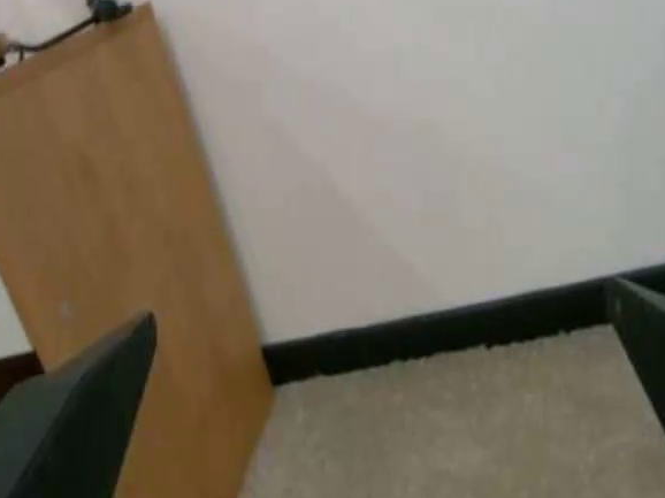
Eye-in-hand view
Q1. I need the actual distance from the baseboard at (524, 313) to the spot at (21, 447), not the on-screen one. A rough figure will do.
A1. approximately 0.70 m

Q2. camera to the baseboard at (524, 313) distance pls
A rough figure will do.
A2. approximately 0.72 m

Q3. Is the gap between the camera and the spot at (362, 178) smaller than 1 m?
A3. yes

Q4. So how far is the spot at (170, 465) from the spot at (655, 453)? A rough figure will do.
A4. approximately 0.49 m

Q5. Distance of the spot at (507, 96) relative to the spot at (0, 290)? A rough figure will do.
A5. approximately 0.52 m

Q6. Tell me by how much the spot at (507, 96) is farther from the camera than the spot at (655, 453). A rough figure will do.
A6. approximately 0.09 m

